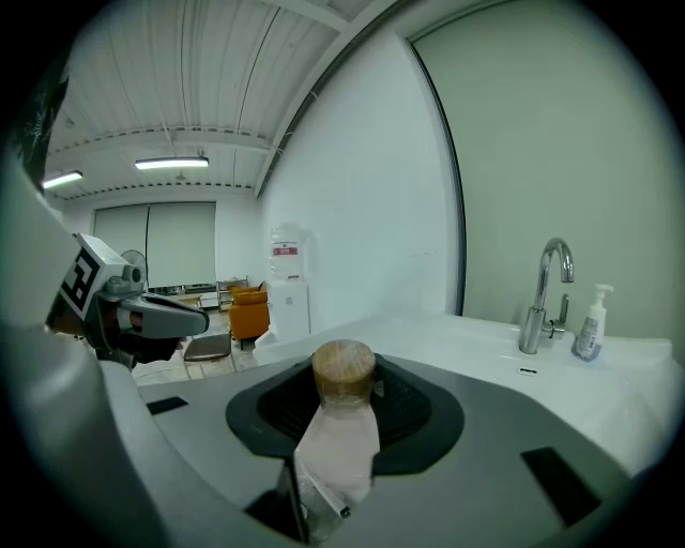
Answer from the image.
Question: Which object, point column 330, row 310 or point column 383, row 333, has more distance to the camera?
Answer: point column 330, row 310

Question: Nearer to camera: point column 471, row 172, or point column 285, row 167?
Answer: point column 471, row 172

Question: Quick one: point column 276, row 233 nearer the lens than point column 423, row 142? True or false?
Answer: false

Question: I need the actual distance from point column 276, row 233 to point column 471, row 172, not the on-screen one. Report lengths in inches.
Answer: approximately 51.0 inches

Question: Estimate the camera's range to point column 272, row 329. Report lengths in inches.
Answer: approximately 50.6 inches

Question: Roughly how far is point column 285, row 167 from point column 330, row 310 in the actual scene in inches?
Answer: approximately 77.8 inches

